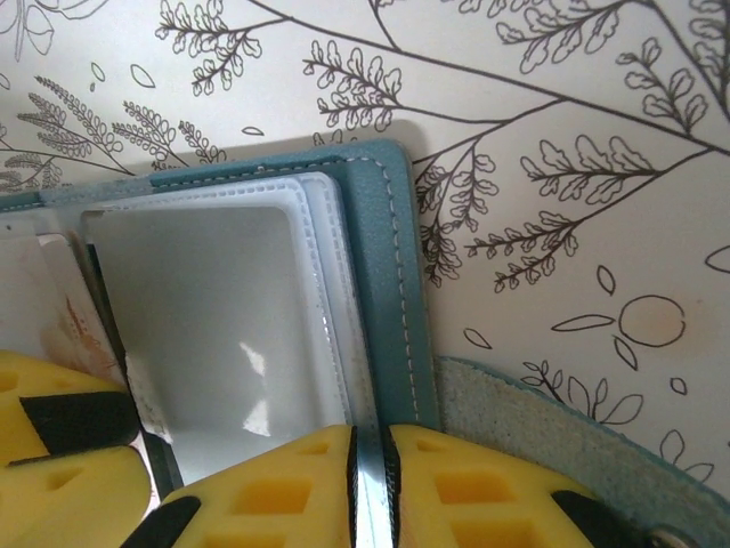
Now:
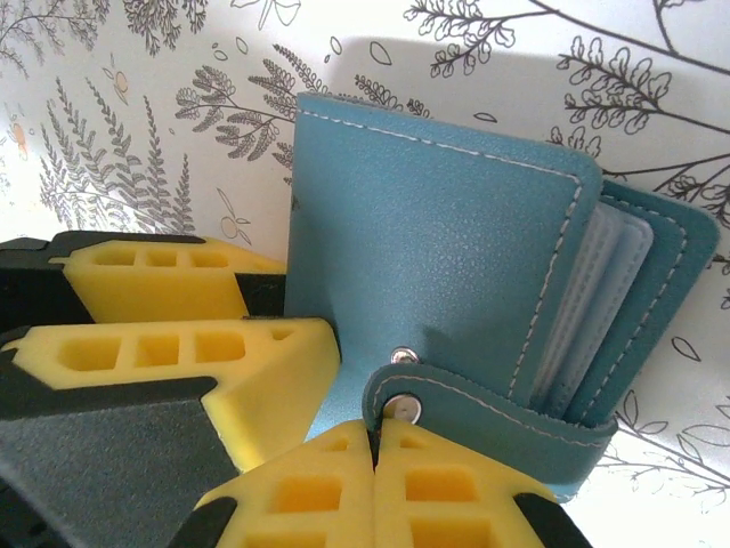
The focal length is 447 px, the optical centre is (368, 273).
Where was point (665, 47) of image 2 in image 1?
[389, 44]
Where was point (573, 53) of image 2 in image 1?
[314, 57]
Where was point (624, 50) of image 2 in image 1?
[356, 50]
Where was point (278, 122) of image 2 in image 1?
[59, 161]
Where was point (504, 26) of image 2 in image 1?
[249, 37]
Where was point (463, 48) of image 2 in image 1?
[217, 63]
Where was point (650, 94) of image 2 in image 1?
[388, 90]
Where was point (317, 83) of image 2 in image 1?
[88, 115]
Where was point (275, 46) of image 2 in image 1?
[37, 78]
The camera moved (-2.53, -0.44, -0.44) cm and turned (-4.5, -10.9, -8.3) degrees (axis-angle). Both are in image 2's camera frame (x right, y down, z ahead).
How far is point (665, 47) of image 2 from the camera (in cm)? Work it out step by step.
Match in image 1: (389, 44)
Lens distortion: small
Without the rotation = (389, 44) rotated by (4.5, 10.9, 8.3) degrees = (518, 1)
Shift in x = 518 - 665 = -147 px
Pixels from centre = 518 - 368 = 150 px
Depth = (focal length * move right - pixels from centre * move ahead) / shift = (447 * (-2.53) - 150 * (-0.44)) / (-147) = (-1130.91 - (-66)) / (-147) = -1064.91 / (-147) = 7.2 cm
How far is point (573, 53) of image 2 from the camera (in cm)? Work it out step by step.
Match in image 1: (314, 57)
Lens distortion: small
Without the rotation = (314, 57) rotated by (4.5, 10.9, 8.3) degrees = (434, 12)
Shift in x = 434 - 573 = -139 px
Pixels from centre = 434 - 368 = 66 px
Depth = (focal length * move right - pixels from centre * move ahead) / shift = (447 * (-2.53) - 66 * (-0.44)) / (-139) = (-1130.91 - (-29.04)) / (-139) = -1101.87 / (-139) = 7.9 cm
